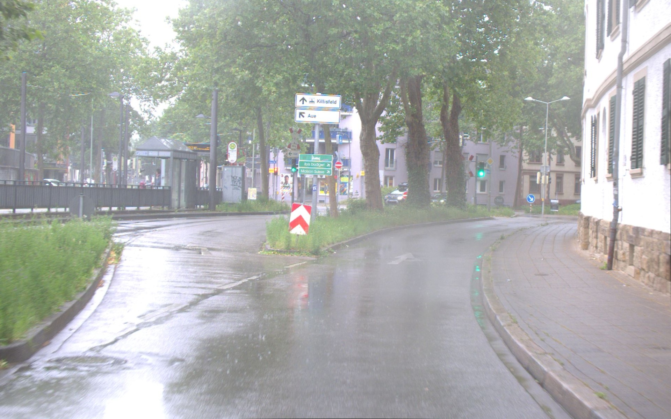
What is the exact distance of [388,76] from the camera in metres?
42.0

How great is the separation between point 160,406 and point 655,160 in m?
13.4

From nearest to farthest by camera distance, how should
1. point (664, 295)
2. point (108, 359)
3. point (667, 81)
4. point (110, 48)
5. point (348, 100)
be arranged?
point (108, 359), point (664, 295), point (667, 81), point (348, 100), point (110, 48)

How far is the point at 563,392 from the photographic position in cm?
892

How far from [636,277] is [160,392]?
1300 centimetres

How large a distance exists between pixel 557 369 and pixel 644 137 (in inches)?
478

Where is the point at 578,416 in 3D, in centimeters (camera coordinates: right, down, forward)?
(170, 146, 830)

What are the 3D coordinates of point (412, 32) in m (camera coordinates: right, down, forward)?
(2.56, -5.55, 38.66)

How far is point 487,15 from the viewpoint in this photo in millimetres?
46388

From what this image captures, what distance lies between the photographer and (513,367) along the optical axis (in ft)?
35.2

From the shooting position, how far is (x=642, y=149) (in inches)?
846

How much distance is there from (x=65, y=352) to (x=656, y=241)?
11.1 meters

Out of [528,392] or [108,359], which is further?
[108,359]

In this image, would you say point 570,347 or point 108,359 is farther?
point 570,347

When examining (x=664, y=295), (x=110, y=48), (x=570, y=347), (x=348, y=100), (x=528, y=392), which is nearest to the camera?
(x=528, y=392)

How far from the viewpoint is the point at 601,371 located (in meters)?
9.64

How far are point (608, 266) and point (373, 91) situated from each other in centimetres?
1876

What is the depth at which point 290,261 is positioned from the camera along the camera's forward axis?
99.2ft

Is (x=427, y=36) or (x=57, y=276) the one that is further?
(x=427, y=36)

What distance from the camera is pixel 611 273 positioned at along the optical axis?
2135cm

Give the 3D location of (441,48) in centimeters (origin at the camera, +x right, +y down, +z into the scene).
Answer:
(376, -542, 4169)

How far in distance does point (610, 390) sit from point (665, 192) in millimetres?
10680

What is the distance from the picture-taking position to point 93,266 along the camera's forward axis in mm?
15845
